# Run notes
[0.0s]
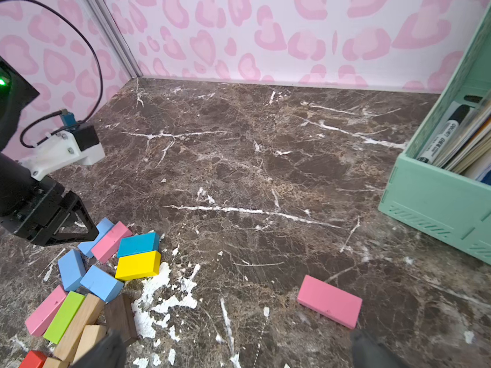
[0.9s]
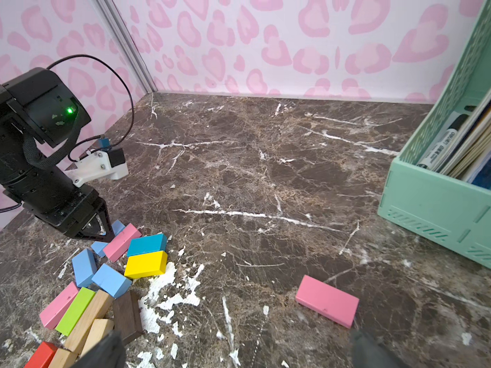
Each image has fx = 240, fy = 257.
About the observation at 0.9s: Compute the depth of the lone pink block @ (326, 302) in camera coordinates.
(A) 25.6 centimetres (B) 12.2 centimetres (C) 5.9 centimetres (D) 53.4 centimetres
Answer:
A
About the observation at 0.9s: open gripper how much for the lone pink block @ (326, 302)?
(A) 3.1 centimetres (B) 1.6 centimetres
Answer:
A
